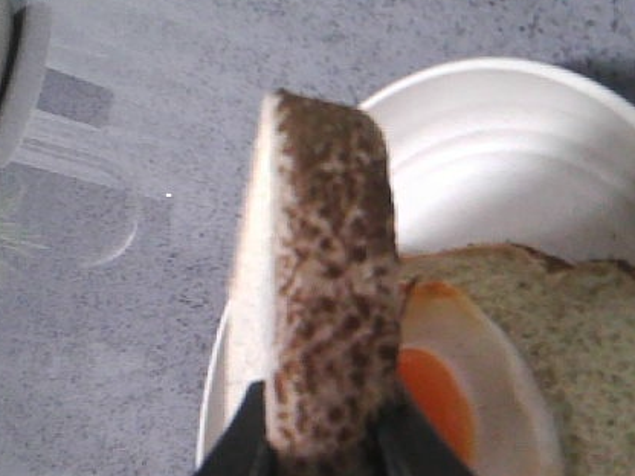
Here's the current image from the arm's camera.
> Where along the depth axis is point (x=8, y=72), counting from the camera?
0.85 m
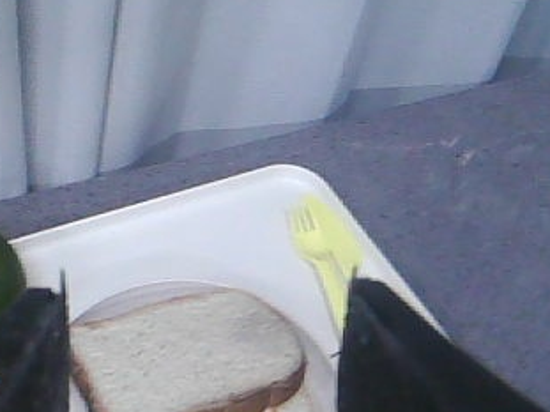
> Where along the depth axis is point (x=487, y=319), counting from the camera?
0.65 m
